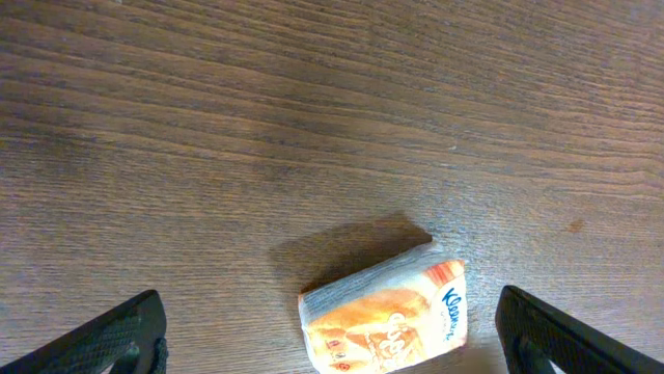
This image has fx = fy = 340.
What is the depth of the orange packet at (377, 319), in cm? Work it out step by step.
Real size ≈ 7.7 cm
Edges: (306, 348), (466, 285)
Apparent size = sqrt((466 - 306)^2 + (348 - 285)^2) = 172 px
Distance = focal length * real size / apparent size = 340 * 7.7 / 172 = 15.2 cm
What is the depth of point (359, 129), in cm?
14.5
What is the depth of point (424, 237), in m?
0.17
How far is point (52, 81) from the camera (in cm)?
11.0
